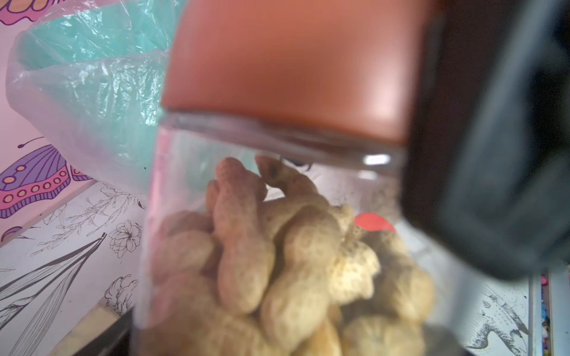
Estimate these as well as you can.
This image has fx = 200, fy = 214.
Guess how far the spot at (44, 182) is from the lens. Reply in plain English.
The camera is 388 mm from the spot at (44, 182).

Taking 700 mm as the threshold, is the spot at (102, 270) beyond it from the camera?
No.

What's the distance to the spot at (129, 247) from the camera position? Reply in plain English.
Close to 339 mm.

distance from camera to the spot at (51, 309)? Reply in plain English.
Maybe 287 mm.

Looking at this photo, what's the depth of the spot at (69, 13)? Reply in plain English.
Roughly 242 mm from the viewpoint.

What's the depth of the spot at (49, 203) in this frame? Reply in plain English.
Approximately 408 mm.

